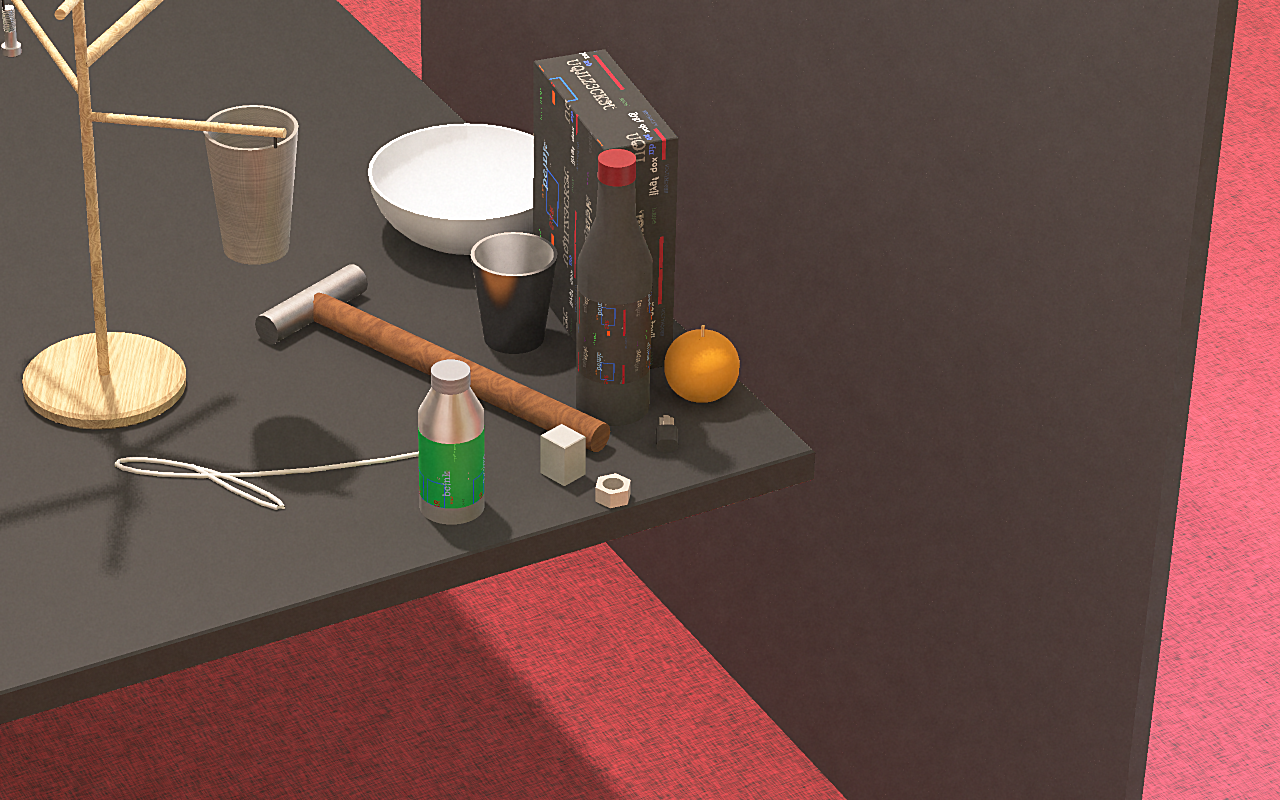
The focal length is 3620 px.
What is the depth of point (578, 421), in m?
2.895
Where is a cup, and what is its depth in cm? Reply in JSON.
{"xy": [253, 183], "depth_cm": 280.7}
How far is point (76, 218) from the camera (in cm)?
319.9
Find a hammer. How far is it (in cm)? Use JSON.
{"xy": [416, 352], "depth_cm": 298.3}
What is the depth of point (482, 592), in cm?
411.8
